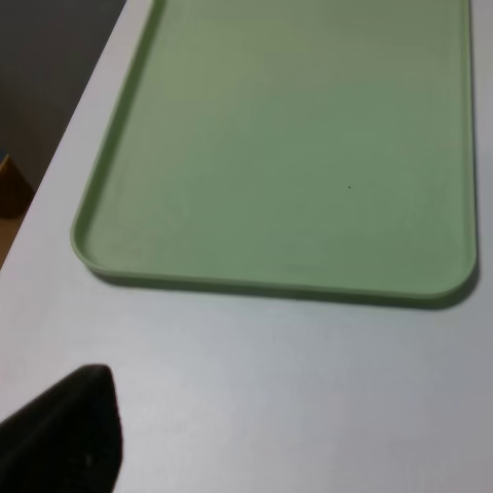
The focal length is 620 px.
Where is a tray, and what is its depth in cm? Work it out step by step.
Position in the image: (288, 134)
Edge pixels: (100, 152), (473, 152)
Apparent span = 473 - 100 = 373 px
Physical span ≈ 26.8 cm
Distance from the camera = focal length * physical span / apparent span = 620 * 26.8 / 373 = 44.5 cm
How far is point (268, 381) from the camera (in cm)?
36.5
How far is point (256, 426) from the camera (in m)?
0.351
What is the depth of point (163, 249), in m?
0.412
